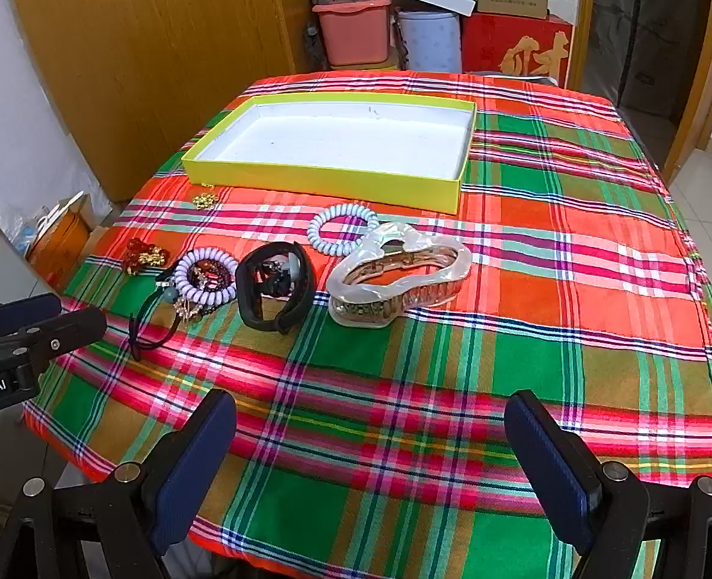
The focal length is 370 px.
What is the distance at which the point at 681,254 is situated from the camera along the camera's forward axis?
0.743 ft

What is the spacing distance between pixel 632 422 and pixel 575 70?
4.598 ft

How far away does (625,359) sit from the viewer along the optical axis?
18.9 cm

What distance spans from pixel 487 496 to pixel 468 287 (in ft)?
0.44

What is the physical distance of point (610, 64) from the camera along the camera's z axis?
3.990 ft

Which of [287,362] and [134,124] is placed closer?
[287,362]

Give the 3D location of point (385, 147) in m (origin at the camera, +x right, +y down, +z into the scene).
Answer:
(0.029, -0.141, 0.350)

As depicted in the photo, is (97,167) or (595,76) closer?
(97,167)

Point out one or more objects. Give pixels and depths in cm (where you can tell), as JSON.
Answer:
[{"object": "yellow tray", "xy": [322, 174], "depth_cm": 29.2}, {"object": "doorway", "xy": [659, 11]}, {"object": "white coil tie", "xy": [343, 228]}, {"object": "black band", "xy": [274, 285]}]

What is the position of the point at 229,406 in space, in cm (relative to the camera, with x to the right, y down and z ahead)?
(-3.9, 3.6, 10.6)

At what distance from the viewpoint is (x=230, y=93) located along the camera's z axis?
32.18 inches

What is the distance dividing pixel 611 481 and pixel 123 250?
1.303ft

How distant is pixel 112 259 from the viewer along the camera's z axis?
0.31 meters

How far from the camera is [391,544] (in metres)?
0.15

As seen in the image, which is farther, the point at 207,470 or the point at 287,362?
the point at 287,362

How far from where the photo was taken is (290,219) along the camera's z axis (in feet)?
1.00

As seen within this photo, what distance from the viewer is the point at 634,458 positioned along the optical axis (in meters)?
0.15

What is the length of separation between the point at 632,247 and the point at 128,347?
407 millimetres
